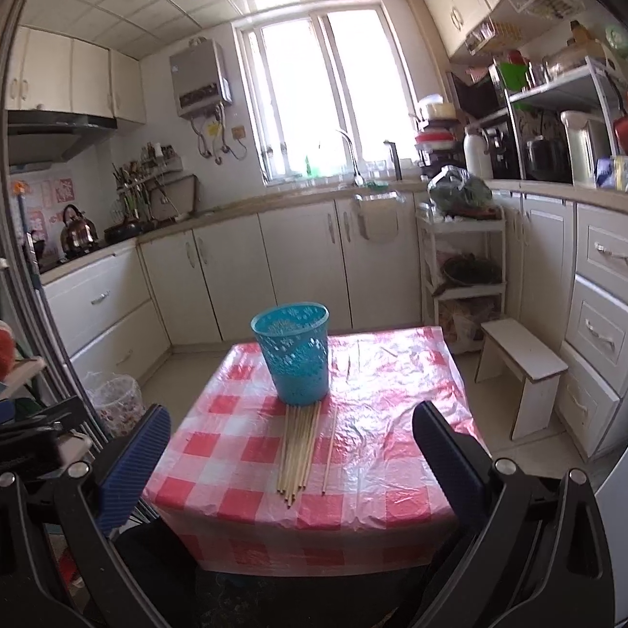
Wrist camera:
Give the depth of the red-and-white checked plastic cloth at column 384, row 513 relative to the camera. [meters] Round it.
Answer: Depth: 0.30 m.
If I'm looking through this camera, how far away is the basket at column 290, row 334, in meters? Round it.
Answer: The camera is 0.47 m from the basket at column 290, row 334.
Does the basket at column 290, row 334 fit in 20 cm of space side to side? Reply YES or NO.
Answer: YES
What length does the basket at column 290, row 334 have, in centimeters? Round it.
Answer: It's 19 cm long.
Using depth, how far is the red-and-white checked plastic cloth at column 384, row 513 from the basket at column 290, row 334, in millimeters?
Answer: They're about 296 mm apart.
